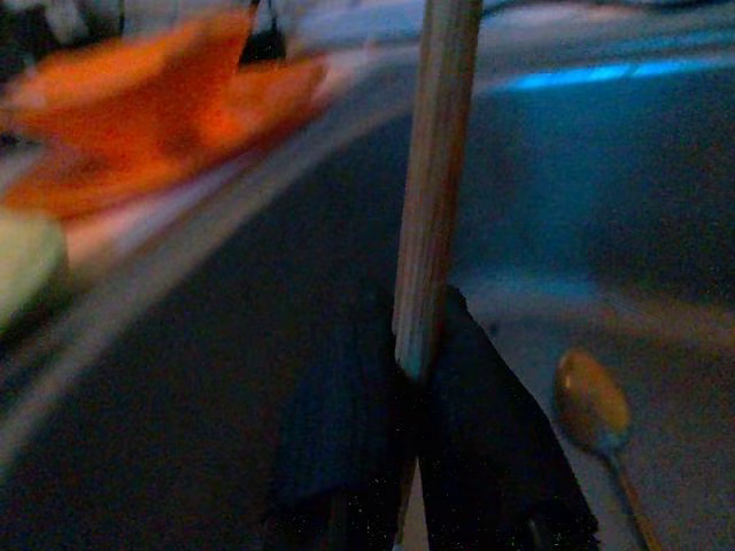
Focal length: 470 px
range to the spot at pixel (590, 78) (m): 0.25
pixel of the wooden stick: (433, 185)
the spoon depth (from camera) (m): 0.27
